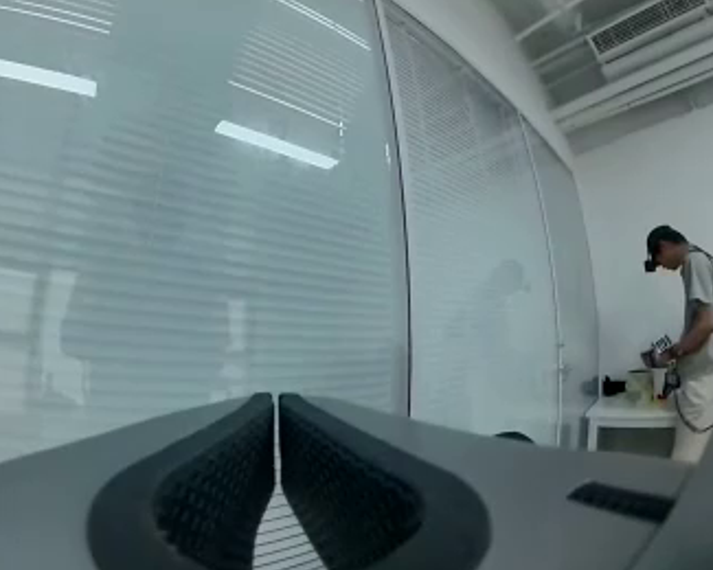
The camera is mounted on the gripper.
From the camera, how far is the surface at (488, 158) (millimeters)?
about 1136 mm
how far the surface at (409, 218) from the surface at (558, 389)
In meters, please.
about 1.161 m
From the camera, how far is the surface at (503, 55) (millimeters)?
about 1626 mm
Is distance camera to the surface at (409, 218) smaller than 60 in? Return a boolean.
true
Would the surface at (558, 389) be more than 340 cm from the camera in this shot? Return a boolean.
false
